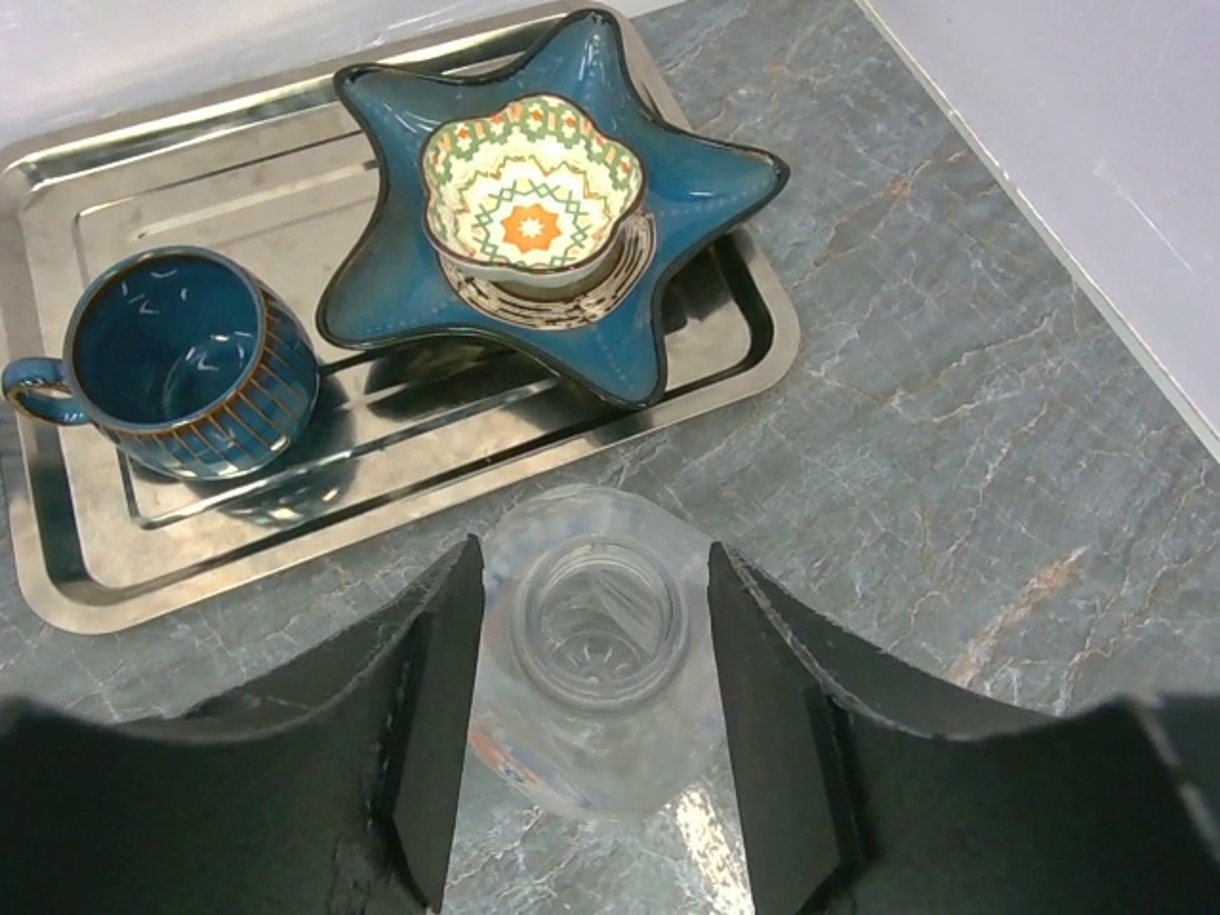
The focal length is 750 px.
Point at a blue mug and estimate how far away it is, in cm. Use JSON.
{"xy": [187, 363], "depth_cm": 32.0}
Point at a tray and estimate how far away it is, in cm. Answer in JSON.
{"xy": [256, 172], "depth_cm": 37.9}
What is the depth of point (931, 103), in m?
0.415
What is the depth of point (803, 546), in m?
0.322
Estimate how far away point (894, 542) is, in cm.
32.4
